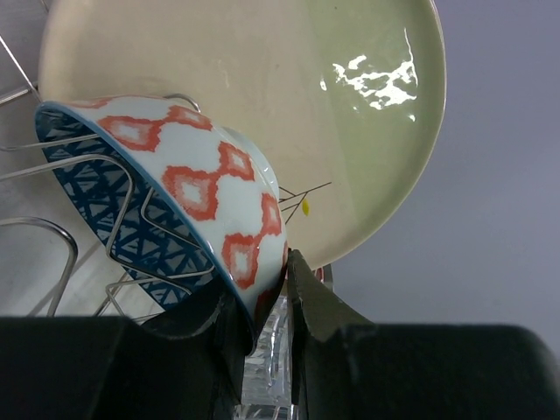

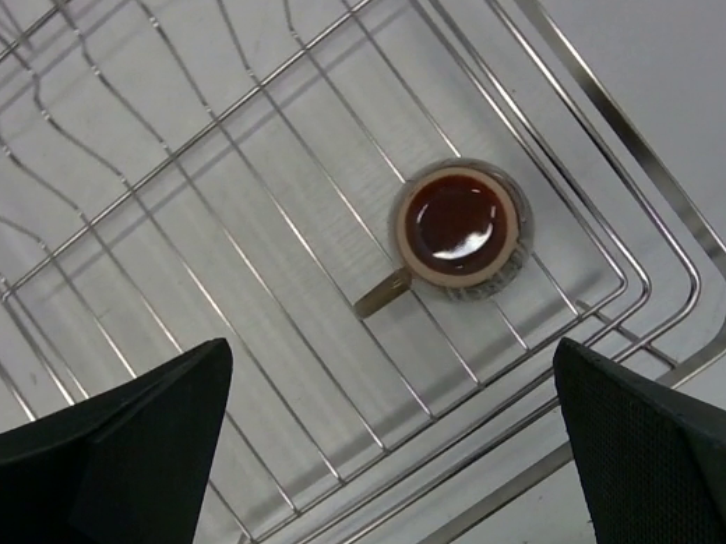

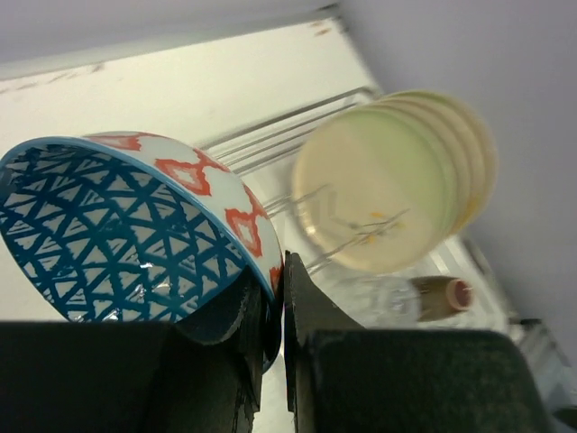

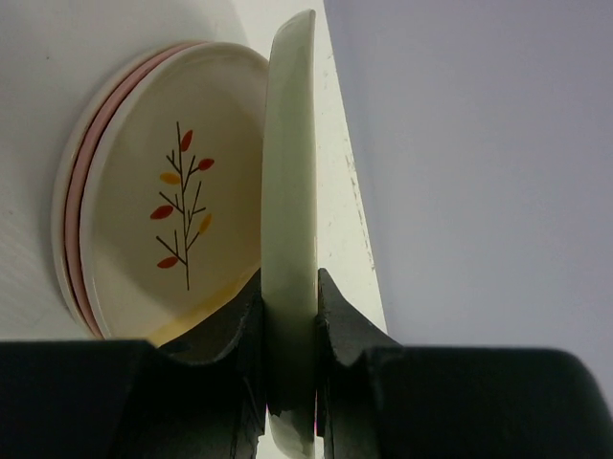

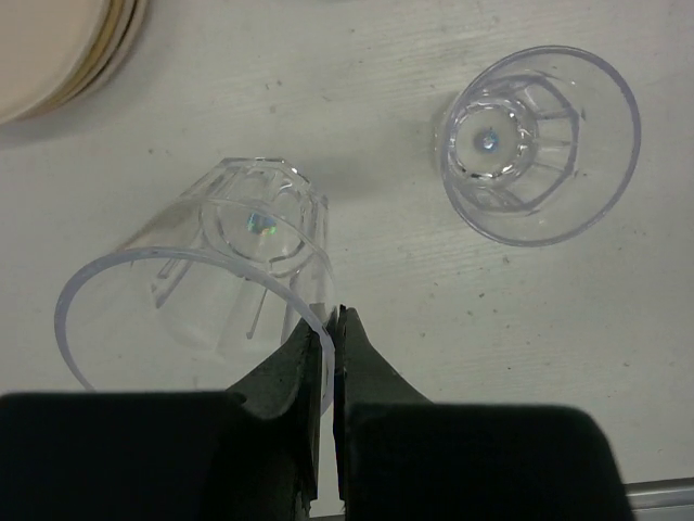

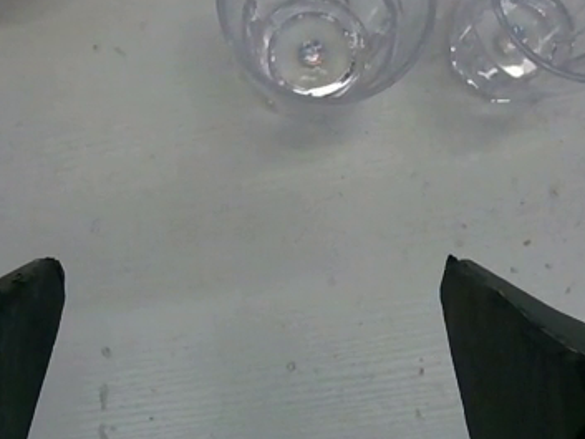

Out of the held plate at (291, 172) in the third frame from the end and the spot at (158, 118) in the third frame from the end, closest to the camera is the held plate at (291, 172) in the third frame from the end.
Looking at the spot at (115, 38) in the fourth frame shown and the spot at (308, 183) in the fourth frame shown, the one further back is the spot at (115, 38) in the fourth frame shown.
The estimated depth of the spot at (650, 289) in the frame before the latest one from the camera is twenty-nine centimetres.
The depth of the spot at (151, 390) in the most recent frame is thirty-three centimetres.
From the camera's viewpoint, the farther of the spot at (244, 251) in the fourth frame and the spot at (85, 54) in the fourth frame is the spot at (244, 251) in the fourth frame.
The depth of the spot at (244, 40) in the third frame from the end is twenty-six centimetres.
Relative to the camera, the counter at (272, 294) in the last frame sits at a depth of thirty-three centimetres.
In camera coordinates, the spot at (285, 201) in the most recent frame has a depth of thirty-three centimetres.
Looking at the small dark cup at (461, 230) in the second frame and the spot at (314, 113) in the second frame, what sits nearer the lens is the small dark cup at (461, 230) in the second frame.
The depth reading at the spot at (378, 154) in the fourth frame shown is fifty-two centimetres.
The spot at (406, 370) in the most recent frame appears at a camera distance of thirty-three centimetres.
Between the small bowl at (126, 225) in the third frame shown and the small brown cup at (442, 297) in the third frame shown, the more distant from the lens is the small brown cup.
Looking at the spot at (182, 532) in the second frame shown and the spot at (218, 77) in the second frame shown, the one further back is the spot at (218, 77) in the second frame shown.
